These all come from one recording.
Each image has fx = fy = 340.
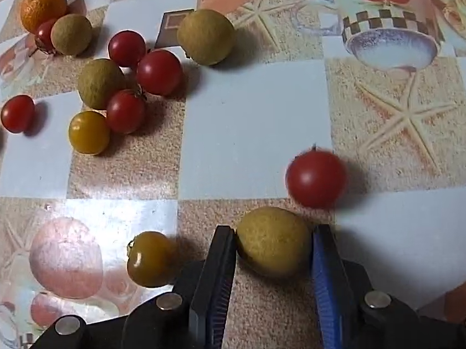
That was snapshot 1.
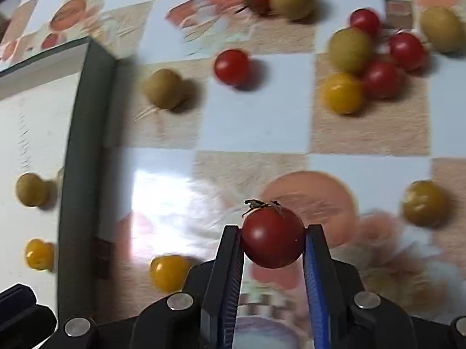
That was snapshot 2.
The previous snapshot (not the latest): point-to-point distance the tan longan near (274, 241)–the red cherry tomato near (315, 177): 2.6 centimetres.
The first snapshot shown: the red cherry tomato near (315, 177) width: 2.2 centimetres.
